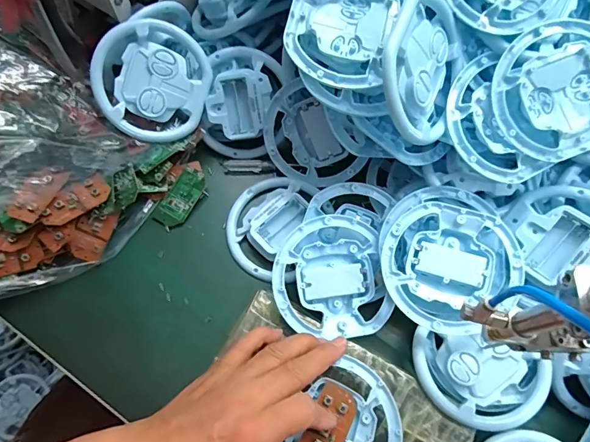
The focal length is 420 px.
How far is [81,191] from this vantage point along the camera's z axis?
366 millimetres

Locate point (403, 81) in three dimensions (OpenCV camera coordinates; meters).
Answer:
(0.075, -0.096, 0.287)

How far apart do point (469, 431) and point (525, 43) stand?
0.978 ft

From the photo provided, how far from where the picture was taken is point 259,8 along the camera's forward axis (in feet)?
1.246

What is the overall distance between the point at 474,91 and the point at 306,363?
0.795 feet

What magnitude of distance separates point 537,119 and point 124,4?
0.364m

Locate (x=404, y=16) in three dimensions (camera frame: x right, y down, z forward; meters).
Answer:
(0.072, -0.134, 0.271)

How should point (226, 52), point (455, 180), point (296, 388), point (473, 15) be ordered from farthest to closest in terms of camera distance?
point (226, 52) > point (455, 180) > point (473, 15) > point (296, 388)

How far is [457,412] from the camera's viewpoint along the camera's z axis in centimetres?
31.5

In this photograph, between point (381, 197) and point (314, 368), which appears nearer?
point (314, 368)

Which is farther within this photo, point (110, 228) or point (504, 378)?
point (110, 228)

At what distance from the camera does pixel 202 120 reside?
0.407 metres

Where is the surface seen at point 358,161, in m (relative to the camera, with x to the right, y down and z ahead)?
(0.061, -0.057, 0.403)

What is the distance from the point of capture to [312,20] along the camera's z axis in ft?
1.021

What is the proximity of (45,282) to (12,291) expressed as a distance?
0.99 inches

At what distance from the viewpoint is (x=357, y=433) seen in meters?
0.309

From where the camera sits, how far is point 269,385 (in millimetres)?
275

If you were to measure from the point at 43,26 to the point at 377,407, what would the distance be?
351 mm

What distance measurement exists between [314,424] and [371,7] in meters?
0.299

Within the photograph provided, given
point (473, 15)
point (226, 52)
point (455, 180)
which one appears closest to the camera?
point (473, 15)

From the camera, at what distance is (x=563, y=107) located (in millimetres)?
320

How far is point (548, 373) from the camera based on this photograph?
1.055ft

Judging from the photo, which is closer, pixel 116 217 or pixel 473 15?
pixel 473 15
